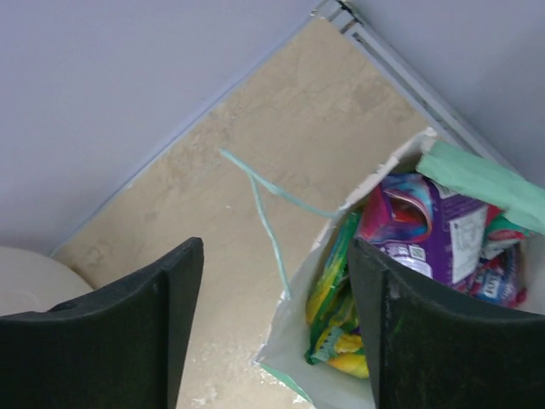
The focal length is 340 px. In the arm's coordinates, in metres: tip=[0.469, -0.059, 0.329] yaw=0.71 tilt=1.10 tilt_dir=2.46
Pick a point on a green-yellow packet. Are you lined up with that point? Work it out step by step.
Green-yellow packet: pixel (334, 300)
Where the gripper would land, going straight down: (320, 253)
Offset right in the picture ~ -0.001 m
Offset up in the picture ~ -0.038 m
Picture right, in the arm's axes = (cos(yaw), sin(yaw)) = (cos(0.71), sin(0.71)) = (0.758, 0.652)
Picture up, in the arm's axes = (-sin(yaw), cos(yaw)) = (-0.652, 0.758)
Move = offset right * picture right + offset up * picture up = -0.001 * (0.758, 0.652) + (-0.038) * (-0.652, 0.758) = (0.024, -0.029) m
Target = tip + move = (0.469, -0.059) + (0.024, -0.029) = (0.493, -0.088) m
Distance to move = sqrt(0.024**2 + (-0.029)**2) = 0.038 m
Lined up (within 0.02 m)? 0.038 >= 0.02, so no
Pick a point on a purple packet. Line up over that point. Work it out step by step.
Purple packet: pixel (426, 231)
Where the gripper would land, going straight down: (320, 253)
Offset right in the picture ~ 0.075 m
Offset up in the picture ~ 0.016 m
Picture right, in the arm's axes = (cos(yaw), sin(yaw)) = (cos(0.71), sin(0.71)) = (0.758, 0.652)
Picture up, in the arm's axes = (-sin(yaw), cos(yaw)) = (-0.652, 0.758)
Move = offset right * picture right + offset up * picture up = 0.075 * (0.758, 0.652) + 0.016 * (-0.652, 0.758) = (0.046, 0.061) m
Target = tip + move = (0.469, -0.059) + (0.046, 0.061) = (0.515, 0.002) m
Distance to move = sqrt(0.046**2 + 0.061**2) = 0.076 m
Lined up before moving (within 0.02 m)? 0.076 >= 0.02, so no
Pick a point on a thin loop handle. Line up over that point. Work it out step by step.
Thin loop handle: pixel (262, 214)
Where the gripper would land, going straight down: (320, 253)
Offset right in the picture ~ -0.122 m
Offset up in the picture ~ 0.065 m
Picture right, in the arm's axes = (cos(yaw), sin(yaw)) = (cos(0.71), sin(0.71)) = (0.758, 0.652)
Picture up, in the arm's axes = (-sin(yaw), cos(yaw)) = (-0.652, 0.758)
Move = offset right * picture right + offset up * picture up = -0.122 * (0.758, 0.652) + 0.065 * (-0.652, 0.758) = (-0.135, -0.030) m
Target = tip + move = (0.469, -0.059) + (-0.135, -0.030) = (0.334, -0.089) m
Distance to move = sqrt((-0.135)**2 + (-0.030)**2) = 0.138 m
Lined up before moving (within 0.02 m)? 0.138 >= 0.02, so no
